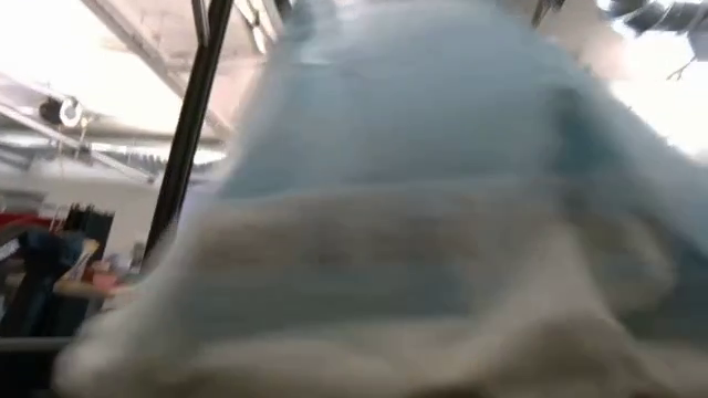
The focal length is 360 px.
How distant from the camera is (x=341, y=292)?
0.177 feet

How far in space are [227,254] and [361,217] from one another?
2.1cm

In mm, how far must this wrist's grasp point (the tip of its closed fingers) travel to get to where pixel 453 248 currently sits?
54

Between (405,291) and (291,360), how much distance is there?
0.062 feet

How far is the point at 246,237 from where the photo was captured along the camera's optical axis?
0.181 feet

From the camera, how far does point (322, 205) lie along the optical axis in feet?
0.19

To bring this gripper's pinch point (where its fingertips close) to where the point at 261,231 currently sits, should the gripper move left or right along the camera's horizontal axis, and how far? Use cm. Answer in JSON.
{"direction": "left", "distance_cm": 2.5}

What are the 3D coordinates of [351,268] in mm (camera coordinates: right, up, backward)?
(0, -10, -55)

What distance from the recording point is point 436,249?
5.6 cm

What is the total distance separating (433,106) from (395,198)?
0.02m

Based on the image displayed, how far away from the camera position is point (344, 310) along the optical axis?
5.3 cm

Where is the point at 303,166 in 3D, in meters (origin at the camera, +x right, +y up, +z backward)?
(-0.009, 0.006, -0.062)

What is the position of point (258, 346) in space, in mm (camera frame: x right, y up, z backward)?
(-13, -20, -50)

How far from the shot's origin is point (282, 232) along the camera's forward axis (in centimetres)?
5.6

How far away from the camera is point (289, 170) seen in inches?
2.43

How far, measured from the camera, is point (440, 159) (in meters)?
0.06

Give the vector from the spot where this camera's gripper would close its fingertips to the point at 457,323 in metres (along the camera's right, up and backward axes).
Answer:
(0.005, 0.001, 0.057)

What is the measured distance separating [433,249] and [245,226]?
3.0 centimetres

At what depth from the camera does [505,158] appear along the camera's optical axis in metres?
0.06
